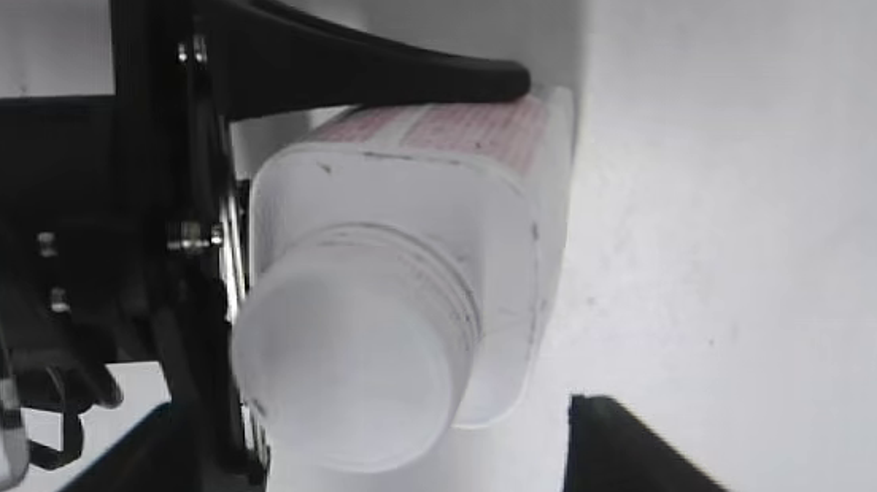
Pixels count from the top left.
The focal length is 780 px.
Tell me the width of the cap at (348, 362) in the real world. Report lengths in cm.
About 3.7 cm.
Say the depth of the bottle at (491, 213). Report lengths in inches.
About 5.3 in from the camera.
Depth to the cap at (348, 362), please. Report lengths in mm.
The camera is 120 mm from the cap at (348, 362).
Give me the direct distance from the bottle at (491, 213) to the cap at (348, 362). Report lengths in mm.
Straight line: 37 mm.
